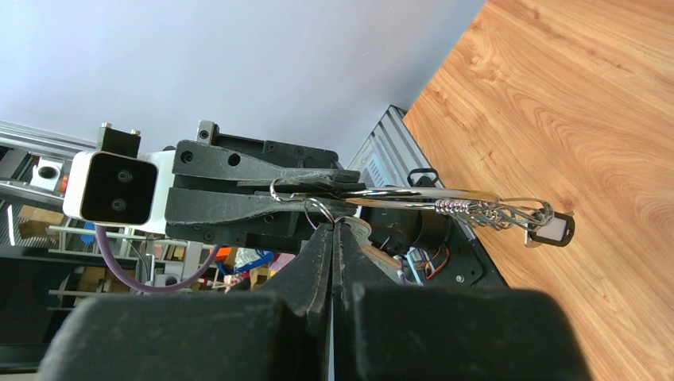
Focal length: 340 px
> Depth-wise, the surface at (528, 113) or the surface at (17, 76): which comes first?
the surface at (528, 113)
> If I'm looking through this camera, how far away is the surface at (253, 111)? Say it as you would aloud.
six hundred seventy-eight millimetres
> Can you tell how far the surface at (478, 73) is from the camera? Say it as you would aloud.
five hundred thirty-eight millimetres
> Guess how far the surface at (92, 102) is from the lens. Say it as you would aloud.
six hundred millimetres
> What's the depth to the surface at (327, 156)? Say it as you would aloud.
two hundred twenty-five millimetres
> Estimate how far from the lens the surface at (238, 82) is. Say it as you would aloud.
six hundred twenty-eight millimetres
